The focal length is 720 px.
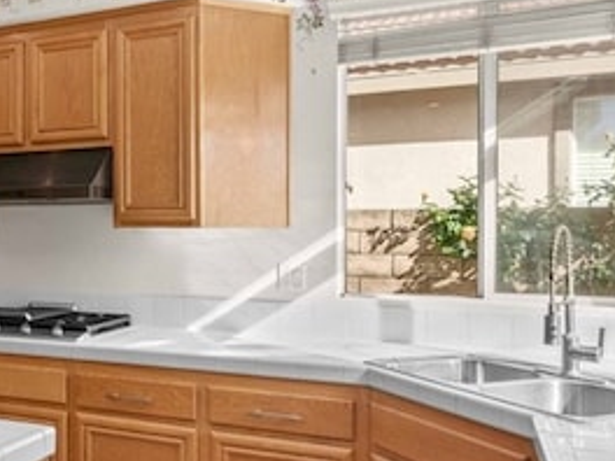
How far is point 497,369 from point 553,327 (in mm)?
310

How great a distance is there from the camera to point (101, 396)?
104 inches

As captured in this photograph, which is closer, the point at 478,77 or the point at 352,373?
the point at 352,373

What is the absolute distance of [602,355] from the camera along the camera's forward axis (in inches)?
96.5

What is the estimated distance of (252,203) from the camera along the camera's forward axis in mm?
2981

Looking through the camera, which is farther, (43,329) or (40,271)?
(40,271)

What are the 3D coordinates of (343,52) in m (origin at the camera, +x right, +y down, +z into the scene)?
(0.12, -0.74, 3.09)

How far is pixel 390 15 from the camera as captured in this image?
307cm

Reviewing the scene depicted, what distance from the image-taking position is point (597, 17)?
287cm

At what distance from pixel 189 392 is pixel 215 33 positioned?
1.42 m

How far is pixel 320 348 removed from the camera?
9.16ft

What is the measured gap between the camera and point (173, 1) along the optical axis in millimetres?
2847

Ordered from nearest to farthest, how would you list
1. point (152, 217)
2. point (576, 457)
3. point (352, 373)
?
1. point (576, 457)
2. point (352, 373)
3. point (152, 217)

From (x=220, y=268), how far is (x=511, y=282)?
115 cm

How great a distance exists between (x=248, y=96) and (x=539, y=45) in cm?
109

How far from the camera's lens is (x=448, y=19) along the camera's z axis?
9.89 ft

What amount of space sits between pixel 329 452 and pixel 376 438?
0.55 ft

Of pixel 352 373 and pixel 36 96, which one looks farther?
pixel 36 96

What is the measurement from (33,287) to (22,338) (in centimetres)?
66

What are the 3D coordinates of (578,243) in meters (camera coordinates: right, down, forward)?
(0.96, 0.05, 2.97)

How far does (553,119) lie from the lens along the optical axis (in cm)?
300

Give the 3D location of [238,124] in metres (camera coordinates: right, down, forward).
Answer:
(-0.30, -0.44, 2.96)

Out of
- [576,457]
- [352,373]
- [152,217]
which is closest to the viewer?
[576,457]
